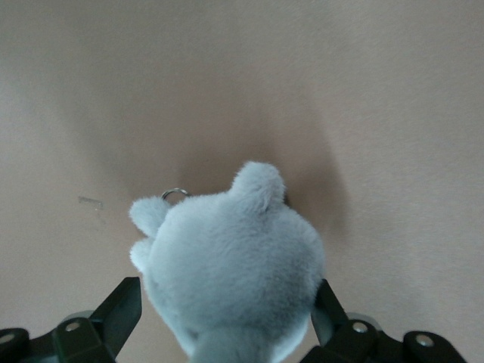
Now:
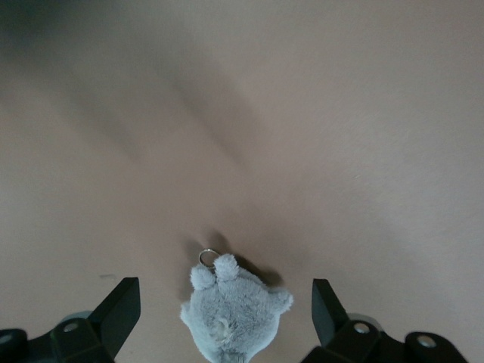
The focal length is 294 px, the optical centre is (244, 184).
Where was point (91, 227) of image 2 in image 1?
[92, 104]
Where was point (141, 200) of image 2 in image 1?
[193, 77]
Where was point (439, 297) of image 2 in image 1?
out of view
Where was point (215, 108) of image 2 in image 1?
out of view
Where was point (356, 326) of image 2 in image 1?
on the gripper
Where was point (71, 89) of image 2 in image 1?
out of view
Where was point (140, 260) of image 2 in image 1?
[150, 189]
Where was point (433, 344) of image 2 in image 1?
on the gripper
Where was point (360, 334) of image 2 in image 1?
on the gripper
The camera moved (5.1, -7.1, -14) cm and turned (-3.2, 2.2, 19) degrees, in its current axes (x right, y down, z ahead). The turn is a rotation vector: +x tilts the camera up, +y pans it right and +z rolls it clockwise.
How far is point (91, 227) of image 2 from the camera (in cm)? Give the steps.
Same point in image 1: (92, 104)
Lens distortion: small
Corrected for the turn = (92, 104) rotated by (3.2, -2.2, -19) degrees = (54, 142)
Parallax in y = 142 - 227 = -85 px
Pixels from centre = 142 - 184 = -42 px
Depth = (focal length * move down - pixels from centre * move ahead) / parallax = (294 * (-7.1) - (-42) * (-14)) / (-85) = (-2087.4 - 588) / (-85) = -2675.4 / (-85) = 31.5 cm
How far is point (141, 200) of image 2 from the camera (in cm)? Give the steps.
Same point in image 1: (193, 77)
Lens distortion: small
Corrected for the turn = (193, 77) rotated by (3.2, -2.2, -19) degrees = (144, 82)
Parallax in y = 82 - 200 = -118 px
Pixels from centre = 82 - 184 = -102 px
Depth = (focal length * move down - pixels from centre * move ahead) / parallax = (294 * (-7.1) - (-102) * (-14)) / (-118) = (-2087.4 - 1428) / (-118) = -3515.4 / (-118) = 29.8 cm
